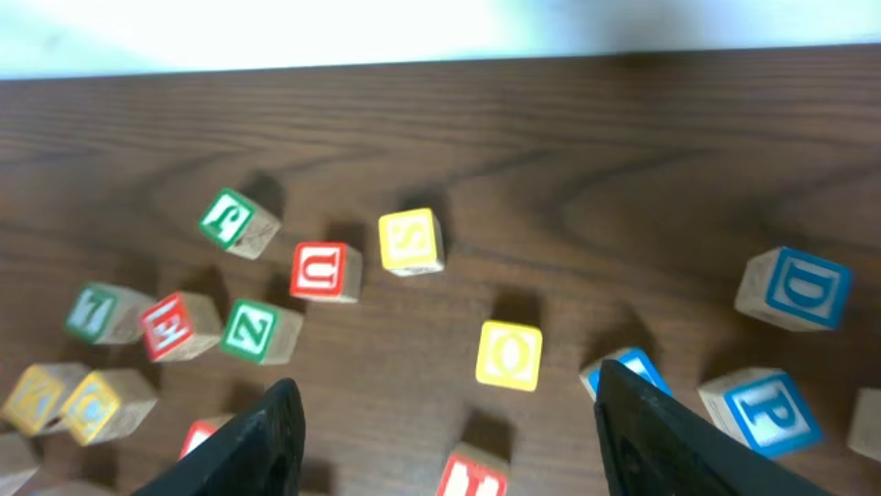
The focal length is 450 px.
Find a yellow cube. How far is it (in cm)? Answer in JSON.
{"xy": [510, 356], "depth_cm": 22.0}
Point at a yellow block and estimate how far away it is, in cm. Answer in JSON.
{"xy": [90, 407], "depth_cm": 25.4}
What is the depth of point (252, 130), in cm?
31.6
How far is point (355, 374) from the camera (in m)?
0.262
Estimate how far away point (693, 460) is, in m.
0.060
